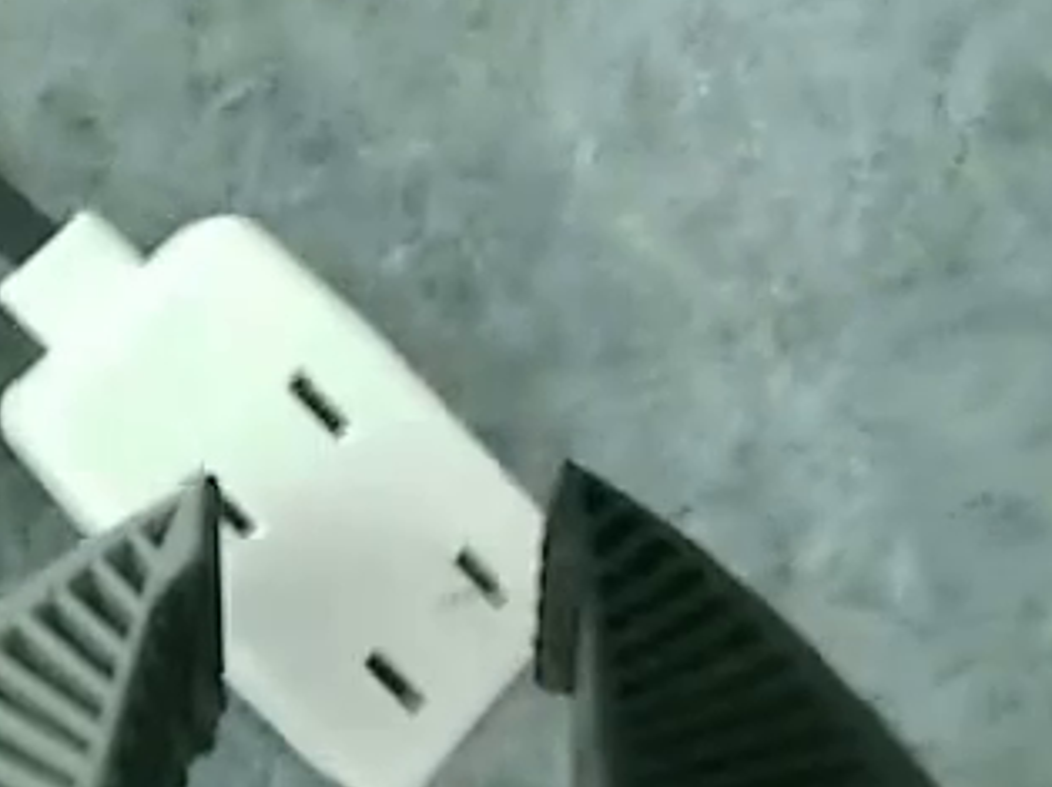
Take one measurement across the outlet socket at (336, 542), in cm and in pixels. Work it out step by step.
Real size: about 5.7 cm
Opposite edges: (53, 242), (490, 705)
Size in the image = sqrt((490 - 53)^2 + (705 - 242)^2) = 637 px
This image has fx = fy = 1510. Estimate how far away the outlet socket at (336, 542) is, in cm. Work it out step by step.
Depth = focal length * real size / size in the image = 1510 * 5.7 / 637 = 13.5 cm
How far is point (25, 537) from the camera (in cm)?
14.1
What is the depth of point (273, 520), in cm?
13.3
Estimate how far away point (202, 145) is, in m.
0.150
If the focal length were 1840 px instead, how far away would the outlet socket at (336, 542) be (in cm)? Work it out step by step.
Depth = focal length * real size / size in the image = 1840 * 5.7 / 637 = 16.5 cm
